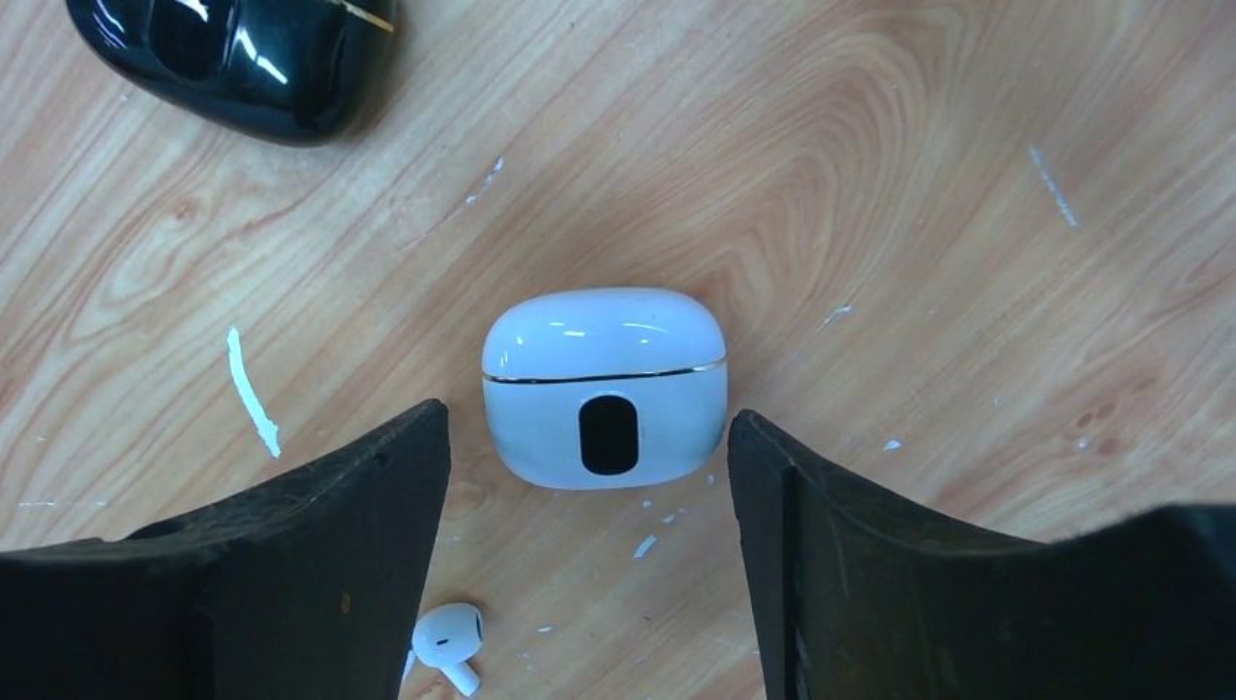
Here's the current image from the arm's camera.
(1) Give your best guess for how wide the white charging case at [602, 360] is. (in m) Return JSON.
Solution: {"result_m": 0.052}
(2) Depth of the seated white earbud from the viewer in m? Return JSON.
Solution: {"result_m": 0.163}
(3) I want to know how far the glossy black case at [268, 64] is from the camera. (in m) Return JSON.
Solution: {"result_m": 0.111}
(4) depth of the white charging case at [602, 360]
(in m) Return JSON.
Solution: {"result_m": 0.128}
